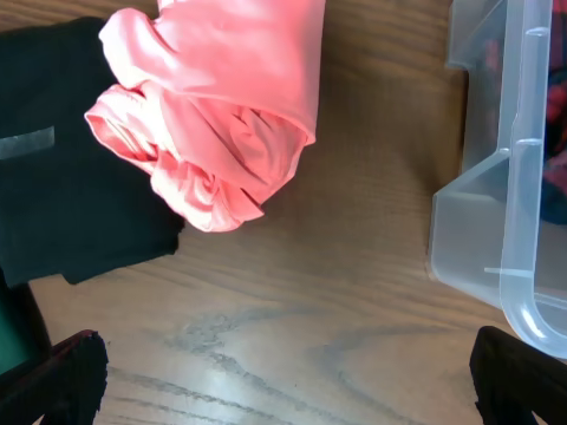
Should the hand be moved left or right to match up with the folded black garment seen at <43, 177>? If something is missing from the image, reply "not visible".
left

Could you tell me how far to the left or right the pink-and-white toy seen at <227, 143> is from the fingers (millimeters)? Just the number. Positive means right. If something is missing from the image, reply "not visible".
not visible

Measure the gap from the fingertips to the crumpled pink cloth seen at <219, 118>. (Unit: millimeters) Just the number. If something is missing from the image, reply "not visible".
184

